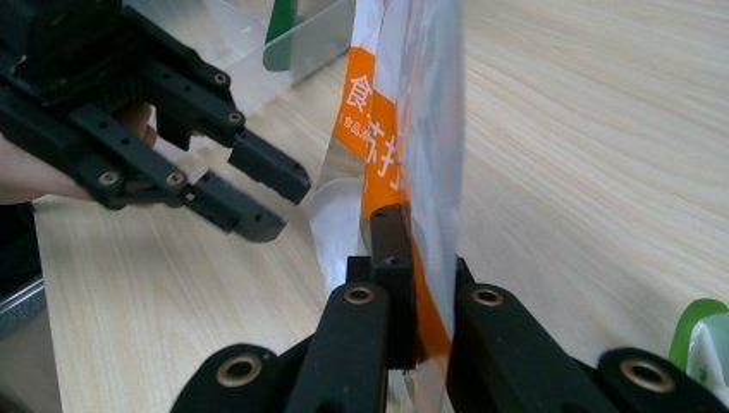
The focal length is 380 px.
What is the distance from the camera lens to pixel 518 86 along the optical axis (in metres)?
0.288

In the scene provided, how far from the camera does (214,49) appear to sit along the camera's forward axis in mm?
397

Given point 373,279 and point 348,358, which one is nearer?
point 348,358

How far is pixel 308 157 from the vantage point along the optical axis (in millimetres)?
289

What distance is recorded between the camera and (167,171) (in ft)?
0.488

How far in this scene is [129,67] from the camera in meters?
0.168

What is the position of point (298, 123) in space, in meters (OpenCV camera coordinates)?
(-0.055, -0.070, 0.315)

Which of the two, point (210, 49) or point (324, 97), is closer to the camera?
point (324, 97)

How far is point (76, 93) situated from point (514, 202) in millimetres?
227

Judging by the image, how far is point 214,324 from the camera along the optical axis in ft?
0.729

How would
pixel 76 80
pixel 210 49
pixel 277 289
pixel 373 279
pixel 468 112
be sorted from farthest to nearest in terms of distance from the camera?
pixel 210 49 > pixel 468 112 > pixel 277 289 > pixel 76 80 > pixel 373 279

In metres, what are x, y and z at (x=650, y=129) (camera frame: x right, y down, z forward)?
(0.185, -0.049, 0.240)

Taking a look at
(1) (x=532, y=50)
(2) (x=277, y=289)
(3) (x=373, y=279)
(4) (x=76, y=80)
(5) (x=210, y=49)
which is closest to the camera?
(3) (x=373, y=279)

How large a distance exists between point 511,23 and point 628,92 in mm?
125

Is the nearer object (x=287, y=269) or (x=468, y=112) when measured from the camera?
(x=287, y=269)

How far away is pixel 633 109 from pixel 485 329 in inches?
10.49

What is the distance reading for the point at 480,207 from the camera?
232 millimetres

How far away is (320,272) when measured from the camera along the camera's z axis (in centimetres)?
22.8

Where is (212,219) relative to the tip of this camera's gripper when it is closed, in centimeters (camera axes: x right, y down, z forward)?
(-7.5, -0.1, 5.1)

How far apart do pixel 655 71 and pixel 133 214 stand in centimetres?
40.6

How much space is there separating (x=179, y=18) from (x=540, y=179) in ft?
1.183

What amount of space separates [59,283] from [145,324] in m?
0.088

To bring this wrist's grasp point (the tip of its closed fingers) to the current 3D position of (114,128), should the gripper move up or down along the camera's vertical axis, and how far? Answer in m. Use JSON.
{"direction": "up", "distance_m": 0.038}

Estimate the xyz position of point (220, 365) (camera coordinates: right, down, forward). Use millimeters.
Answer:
(-21, 24, 55)

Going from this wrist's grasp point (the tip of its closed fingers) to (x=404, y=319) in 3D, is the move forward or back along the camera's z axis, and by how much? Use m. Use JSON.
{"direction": "back", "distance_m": 0.033}

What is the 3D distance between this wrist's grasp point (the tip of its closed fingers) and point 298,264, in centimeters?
13.5

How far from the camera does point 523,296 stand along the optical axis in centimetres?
19.5
